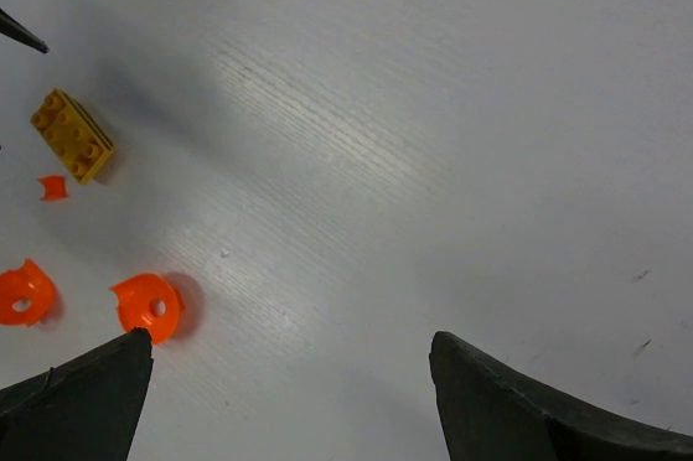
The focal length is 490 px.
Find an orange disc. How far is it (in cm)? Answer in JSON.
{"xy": [19, 296], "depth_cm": 36.5}
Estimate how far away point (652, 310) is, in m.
0.244
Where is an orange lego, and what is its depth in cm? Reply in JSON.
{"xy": [68, 129], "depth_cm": 33.2}
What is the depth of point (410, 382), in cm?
28.4
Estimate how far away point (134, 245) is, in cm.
34.0
